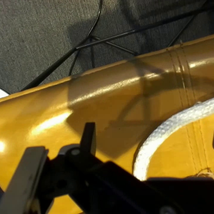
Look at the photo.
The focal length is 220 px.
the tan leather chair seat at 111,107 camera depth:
20.7 centimetres.
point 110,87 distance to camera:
20.4 centimetres.
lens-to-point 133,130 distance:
21.1 centimetres.
